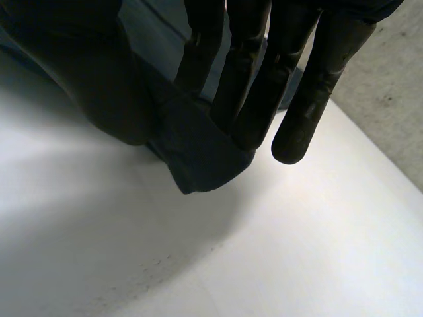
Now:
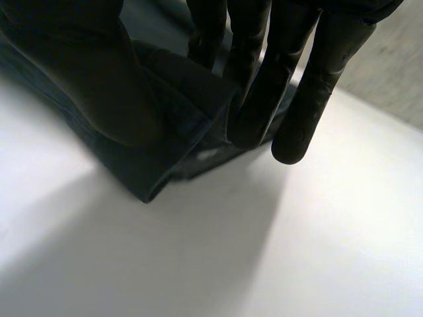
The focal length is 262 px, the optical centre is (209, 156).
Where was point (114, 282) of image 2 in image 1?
out of view
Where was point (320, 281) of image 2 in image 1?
out of view
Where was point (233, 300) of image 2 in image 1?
out of view
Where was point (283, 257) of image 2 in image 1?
out of view
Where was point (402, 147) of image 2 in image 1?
out of view
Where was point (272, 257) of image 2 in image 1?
out of view
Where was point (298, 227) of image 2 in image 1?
out of view
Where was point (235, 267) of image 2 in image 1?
out of view
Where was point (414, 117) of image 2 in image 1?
out of view
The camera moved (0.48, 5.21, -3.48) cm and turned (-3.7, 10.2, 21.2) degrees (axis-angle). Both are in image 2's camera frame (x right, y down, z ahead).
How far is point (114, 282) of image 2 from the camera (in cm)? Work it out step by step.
Match in image 1: out of view, so can't triangulate
Depth by eye ~ 23.9 cm
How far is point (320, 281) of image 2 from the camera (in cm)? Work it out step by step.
Match in image 1: out of view, so can't triangulate
Depth by eye ~ 27.8 cm
